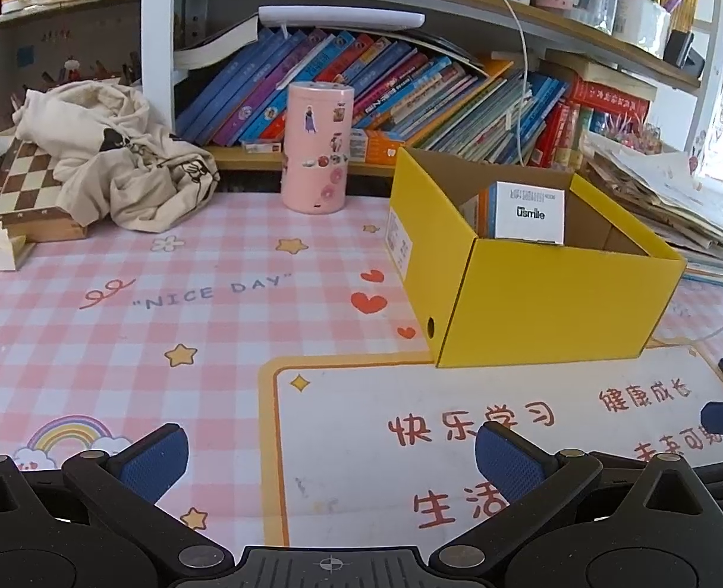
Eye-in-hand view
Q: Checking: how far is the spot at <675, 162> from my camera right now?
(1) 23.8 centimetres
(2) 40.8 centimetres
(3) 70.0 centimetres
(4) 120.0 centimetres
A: 3
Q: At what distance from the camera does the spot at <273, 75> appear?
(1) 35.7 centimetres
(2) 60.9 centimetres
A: 2
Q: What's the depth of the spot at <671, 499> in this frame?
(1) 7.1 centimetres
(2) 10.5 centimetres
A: 1
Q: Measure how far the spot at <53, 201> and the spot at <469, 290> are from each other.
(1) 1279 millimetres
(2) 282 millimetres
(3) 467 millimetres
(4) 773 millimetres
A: 3
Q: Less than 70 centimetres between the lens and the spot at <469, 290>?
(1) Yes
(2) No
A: 1
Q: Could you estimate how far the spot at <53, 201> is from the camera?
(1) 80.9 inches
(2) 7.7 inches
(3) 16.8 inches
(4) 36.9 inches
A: 3
